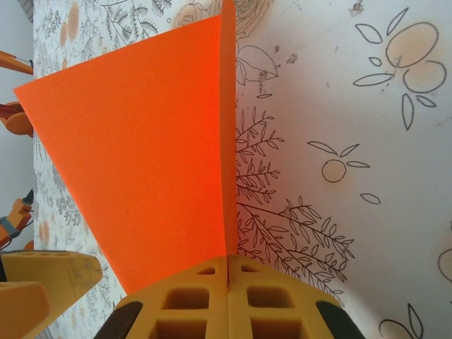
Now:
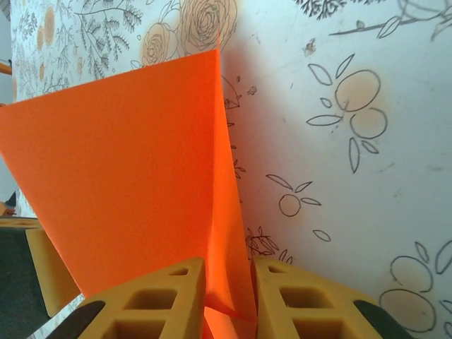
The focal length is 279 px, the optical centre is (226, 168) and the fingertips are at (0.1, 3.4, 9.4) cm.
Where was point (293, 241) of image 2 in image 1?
[337, 207]
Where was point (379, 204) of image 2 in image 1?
[437, 159]
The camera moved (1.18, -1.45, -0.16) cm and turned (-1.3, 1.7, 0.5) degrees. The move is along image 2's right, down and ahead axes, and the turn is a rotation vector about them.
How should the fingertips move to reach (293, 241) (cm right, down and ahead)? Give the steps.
In image 1: (337, 207)
Lens distortion: small
With the camera's turn undone = (337, 207) rotated by (1.3, -1.7, -0.5) degrees = (328, 199)
Parallax in y = 199 - 241 = -42 px
Pixels from centre = 199 - 168 = 31 px
Depth = (focal length * move down - pixels from centre * move ahead) / parallax = (279 * (-1.45) - 31 * (-0.16)) / (-42) = (-404.55 - (-4.96)) / (-42) = -399.59 / (-42) = 9.5 cm
Right of the camera = (x - centre x) * depth / focal length = (293 - 226) * 9.5 / 279 = 2.3 cm
Down from the camera = (y - centre y) * depth / focal length = (241 - 168) * 9.5 / 279 = 2.5 cm
From the fingertips = (right, down, depth) - fingertips = (2.3, 2.5, 9.5) - (0.1, 3.4, 9.4) = (2.2, -0.9, 0.1) cm
Between the fingers? maybe
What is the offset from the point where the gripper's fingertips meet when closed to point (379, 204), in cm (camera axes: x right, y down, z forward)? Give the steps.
In image 1: (437, 159)
Lens distortion: small
With the camera's turn undone = (437, 159) rotated by (1.3, -1.7, -0.5) degrees = (424, 151)
Parallax in y = 151 - 204 = -53 px
Pixels from centre = 151 - 168 = -17 px
Depth = (focal length * move down - pixels from centre * move ahead) / parallax = (279 * (-1.45) - (-17) * (-0.16)) / (-53) = (-404.55 - 2.72) / (-53) = -407.27 / (-53) = 7.7 cm
Right of the camera = (x - centre x) * depth / focal length = (379 - 226) * 7.7 / 279 = 4.2 cm
Down from the camera = (y - centre y) * depth / focal length = (204 - 168) * 7.7 / 279 = 1.0 cm
From the fingertips = (right, down, depth) - fingertips = (4.2, 1.0, 7.7) - (0.1, 3.4, 9.4) = (4.1, -2.4, -1.7) cm
Between the fingers? no
